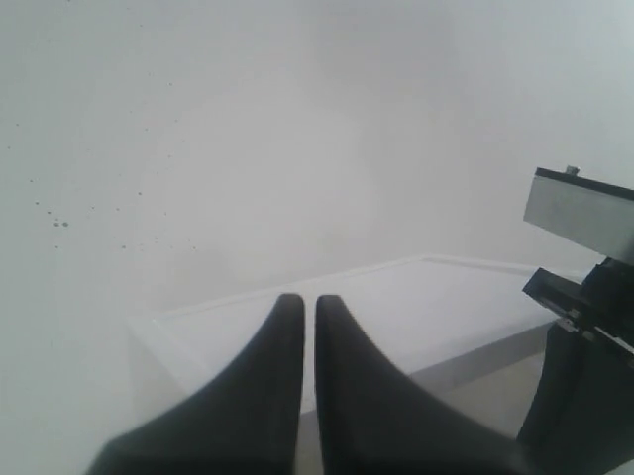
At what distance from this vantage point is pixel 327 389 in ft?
0.249

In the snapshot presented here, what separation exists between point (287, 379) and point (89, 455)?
681mm

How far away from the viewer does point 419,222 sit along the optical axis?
2.563ft

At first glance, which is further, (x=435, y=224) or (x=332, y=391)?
(x=435, y=224)

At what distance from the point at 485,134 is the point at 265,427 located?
2.711 feet

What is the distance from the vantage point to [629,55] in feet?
3.108

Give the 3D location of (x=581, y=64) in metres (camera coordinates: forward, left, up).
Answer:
(0.895, -0.483, 0.274)

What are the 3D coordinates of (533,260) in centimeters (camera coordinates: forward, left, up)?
(89.5, -39.8, -8.3)

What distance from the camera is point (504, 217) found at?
0.854 meters

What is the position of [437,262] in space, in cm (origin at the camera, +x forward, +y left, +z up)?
(55.9, -14.0, -5.4)

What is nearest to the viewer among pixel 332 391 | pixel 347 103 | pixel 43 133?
pixel 332 391

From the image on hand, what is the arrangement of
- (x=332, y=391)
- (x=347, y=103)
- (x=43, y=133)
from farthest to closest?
(x=347, y=103), (x=43, y=133), (x=332, y=391)

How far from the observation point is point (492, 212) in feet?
2.763

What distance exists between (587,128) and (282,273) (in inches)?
25.51

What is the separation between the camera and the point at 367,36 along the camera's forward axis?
70.9 centimetres

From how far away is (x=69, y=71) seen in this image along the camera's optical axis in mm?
564

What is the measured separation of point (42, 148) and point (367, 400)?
23.47 inches

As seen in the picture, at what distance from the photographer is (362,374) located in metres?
0.078

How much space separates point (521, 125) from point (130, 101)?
0.634 metres

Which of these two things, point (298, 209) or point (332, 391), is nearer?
point (332, 391)

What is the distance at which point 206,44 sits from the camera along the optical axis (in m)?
0.620

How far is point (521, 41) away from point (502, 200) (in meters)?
0.269
